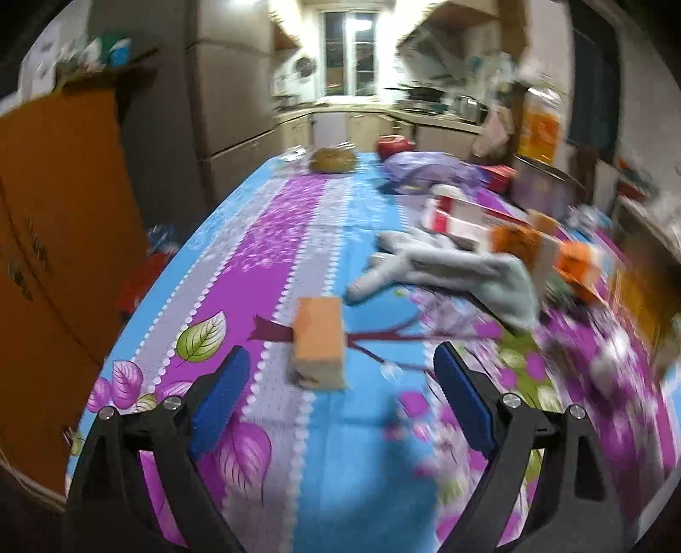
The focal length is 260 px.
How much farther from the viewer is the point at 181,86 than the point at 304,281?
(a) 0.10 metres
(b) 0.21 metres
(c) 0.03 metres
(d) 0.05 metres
b
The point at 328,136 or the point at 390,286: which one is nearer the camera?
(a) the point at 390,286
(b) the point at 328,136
a
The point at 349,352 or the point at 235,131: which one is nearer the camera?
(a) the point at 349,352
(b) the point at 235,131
a
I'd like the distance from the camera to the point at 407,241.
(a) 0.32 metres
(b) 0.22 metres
b
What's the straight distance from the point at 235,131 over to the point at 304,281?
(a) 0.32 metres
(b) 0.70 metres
b
